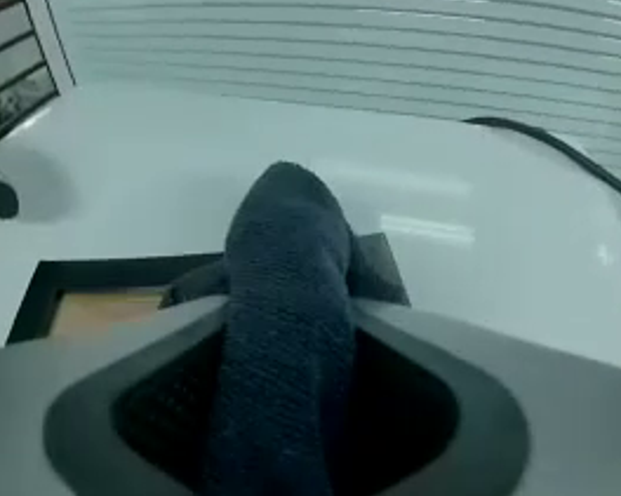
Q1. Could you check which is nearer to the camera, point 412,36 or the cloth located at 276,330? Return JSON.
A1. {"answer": "cloth located at 276,330"}

